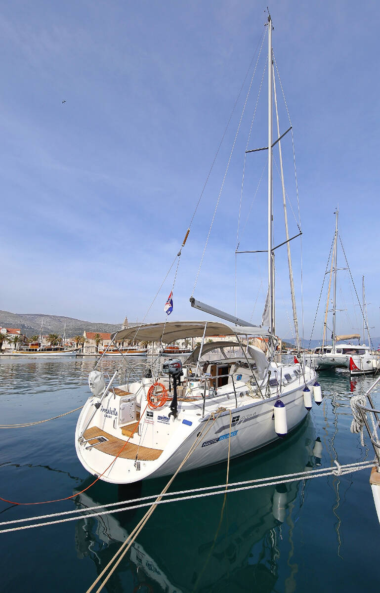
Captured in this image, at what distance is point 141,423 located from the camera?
598cm

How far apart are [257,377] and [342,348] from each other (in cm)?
2566

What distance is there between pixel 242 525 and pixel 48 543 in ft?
10.2

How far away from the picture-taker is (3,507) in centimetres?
491

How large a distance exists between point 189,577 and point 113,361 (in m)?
48.1

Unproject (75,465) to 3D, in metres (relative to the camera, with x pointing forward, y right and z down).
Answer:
(6.62, -2.85, 4.20)

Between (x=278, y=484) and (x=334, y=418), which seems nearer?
(x=278, y=484)

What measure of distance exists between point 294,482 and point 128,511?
3.81m

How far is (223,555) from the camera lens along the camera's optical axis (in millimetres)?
3914

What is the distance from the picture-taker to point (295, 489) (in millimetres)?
5852

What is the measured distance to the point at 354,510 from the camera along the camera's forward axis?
5.00m

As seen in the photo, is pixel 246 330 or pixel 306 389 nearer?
pixel 246 330

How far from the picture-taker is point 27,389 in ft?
55.2

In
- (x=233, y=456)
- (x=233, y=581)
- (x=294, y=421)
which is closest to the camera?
(x=233, y=581)

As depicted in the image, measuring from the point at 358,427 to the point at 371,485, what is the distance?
1078 mm

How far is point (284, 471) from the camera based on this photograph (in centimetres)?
647

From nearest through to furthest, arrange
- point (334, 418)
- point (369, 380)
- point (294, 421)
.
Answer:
point (294, 421), point (334, 418), point (369, 380)

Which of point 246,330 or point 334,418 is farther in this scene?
point 334,418

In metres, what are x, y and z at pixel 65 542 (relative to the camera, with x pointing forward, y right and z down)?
(4.09, -1.91, 3.78)

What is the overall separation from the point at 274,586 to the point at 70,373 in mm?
26331

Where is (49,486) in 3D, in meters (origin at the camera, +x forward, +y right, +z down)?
(5.62, -2.97, 4.02)

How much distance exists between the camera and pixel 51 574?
348 centimetres

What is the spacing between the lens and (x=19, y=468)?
21.1 ft
